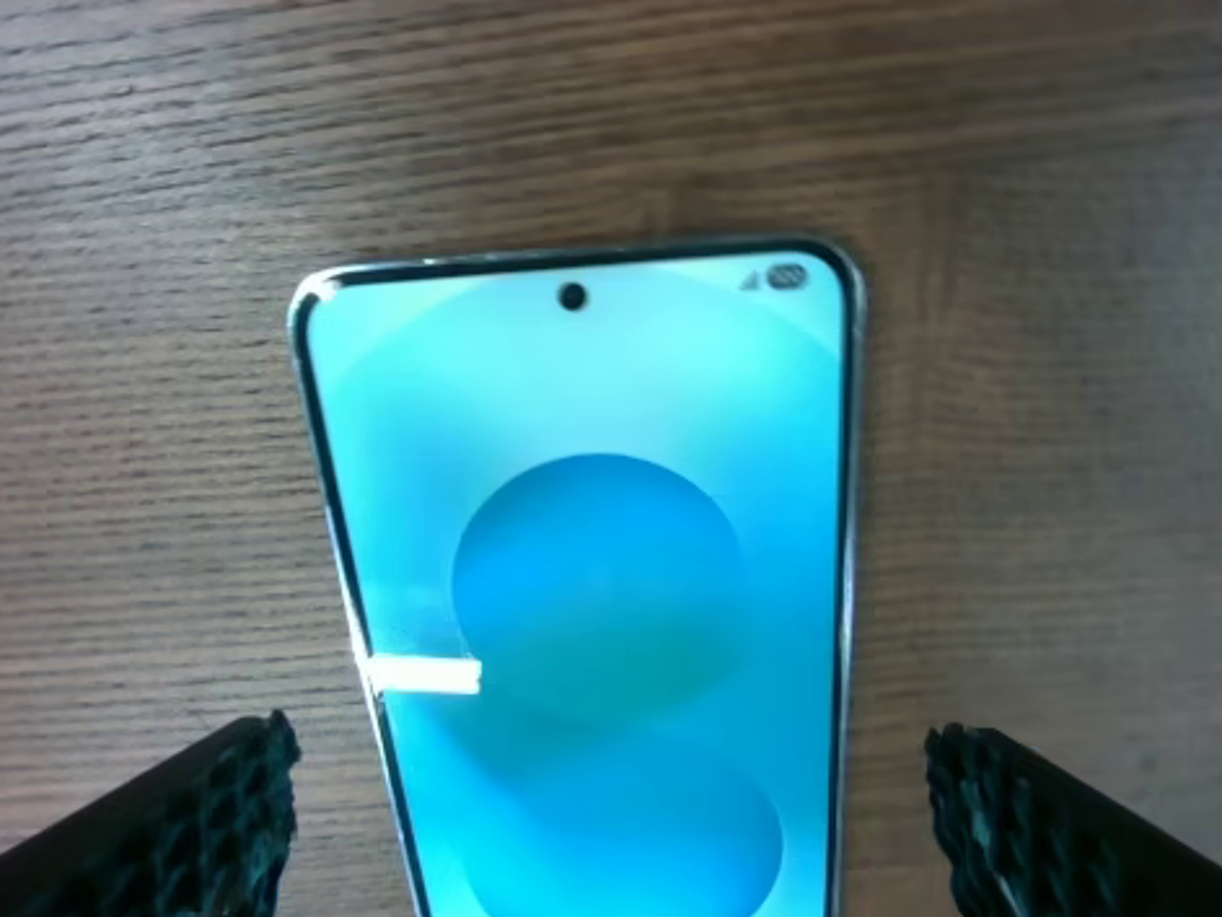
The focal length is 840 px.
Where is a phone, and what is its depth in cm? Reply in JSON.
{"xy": [583, 405], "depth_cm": 11.1}
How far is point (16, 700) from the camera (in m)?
0.13
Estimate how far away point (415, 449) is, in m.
0.11
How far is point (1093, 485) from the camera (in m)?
0.12
